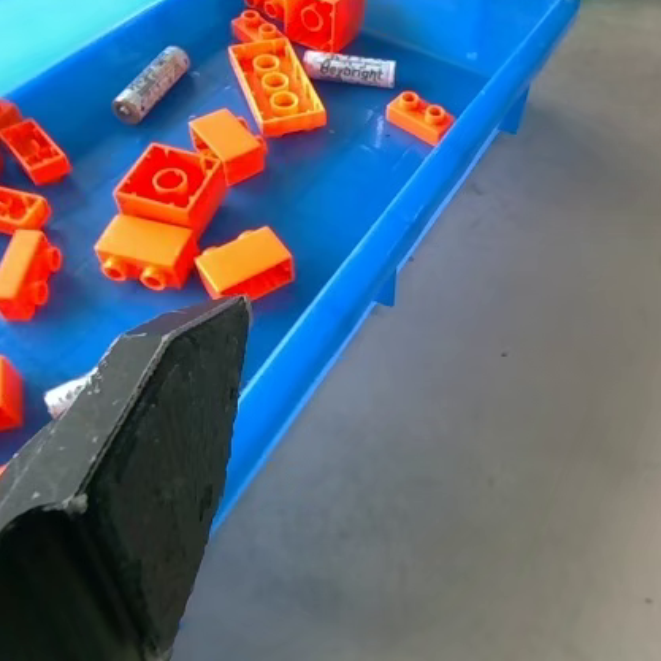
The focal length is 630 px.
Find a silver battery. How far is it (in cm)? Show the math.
Location: (340, 67)
Opposite edges: (304, 63), (395, 75)
Apparent size = √((395 − 304)² + (75 − 63)²) = 92 px
Actual size ≈ 4.3 cm
Depth = focal length × actual size ÷ apparent size = 630 × 4.3 ÷ 92 = 29.4 cm
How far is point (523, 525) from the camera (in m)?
0.20
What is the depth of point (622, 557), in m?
0.20
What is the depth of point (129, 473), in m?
0.06
